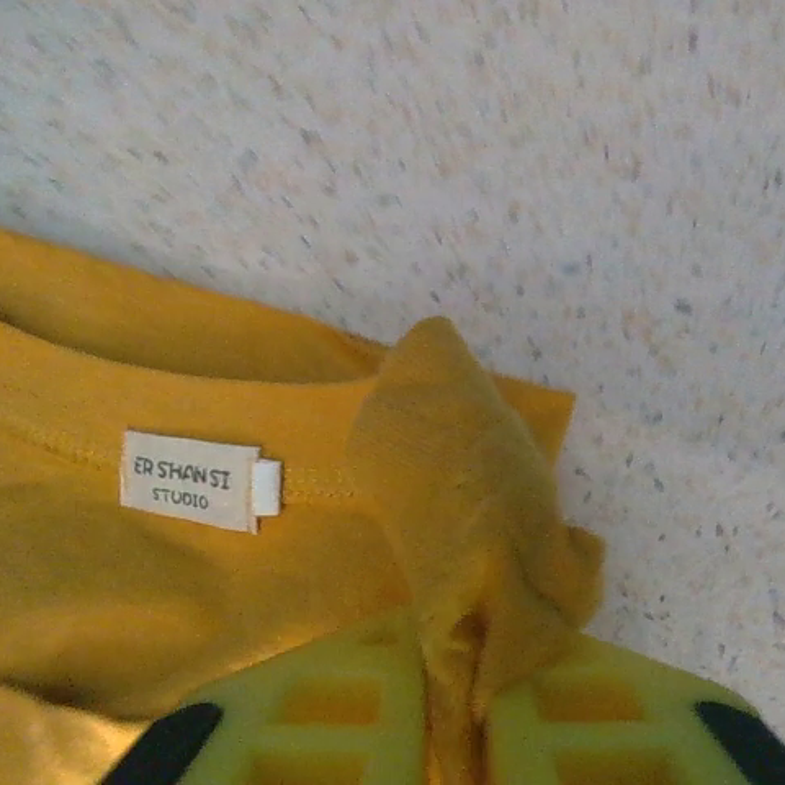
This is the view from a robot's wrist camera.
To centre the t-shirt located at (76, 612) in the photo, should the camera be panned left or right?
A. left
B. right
A
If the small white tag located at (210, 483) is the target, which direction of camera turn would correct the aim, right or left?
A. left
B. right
A
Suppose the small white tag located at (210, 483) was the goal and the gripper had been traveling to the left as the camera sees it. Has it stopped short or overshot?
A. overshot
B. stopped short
B
